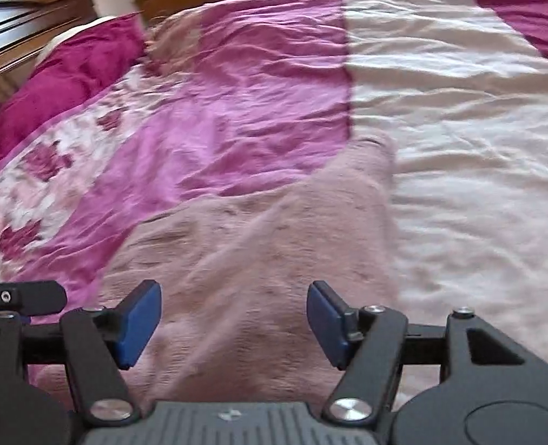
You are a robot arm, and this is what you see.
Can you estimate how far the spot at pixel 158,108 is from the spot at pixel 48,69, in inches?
Approx. 17.4 inches.

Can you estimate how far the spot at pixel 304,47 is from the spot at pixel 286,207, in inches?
Approx. 22.6 inches.

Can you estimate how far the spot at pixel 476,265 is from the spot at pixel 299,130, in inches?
Approx. 11.9 inches.

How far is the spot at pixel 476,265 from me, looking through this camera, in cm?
Approx. 24.3 centimetres.

